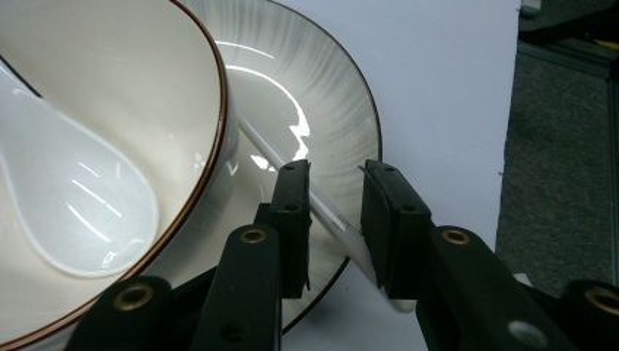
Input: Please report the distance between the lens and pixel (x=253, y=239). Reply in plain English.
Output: The distance between the lens and pixel (x=253, y=239) is 7.1 centimetres.
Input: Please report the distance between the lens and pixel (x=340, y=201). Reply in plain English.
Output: The distance between the lens and pixel (x=340, y=201) is 13.1 centimetres.
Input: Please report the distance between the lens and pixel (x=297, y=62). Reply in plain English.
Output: The distance between the lens and pixel (x=297, y=62) is 16.0 centimetres.
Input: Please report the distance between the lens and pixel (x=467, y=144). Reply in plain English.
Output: The distance between the lens and pixel (x=467, y=144) is 16.6 centimetres.
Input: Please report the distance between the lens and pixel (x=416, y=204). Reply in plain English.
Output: The distance between the lens and pixel (x=416, y=204) is 7.7 centimetres.
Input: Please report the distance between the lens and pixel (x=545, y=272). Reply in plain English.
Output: The distance between the lens and pixel (x=545, y=272) is 75.7 centimetres.
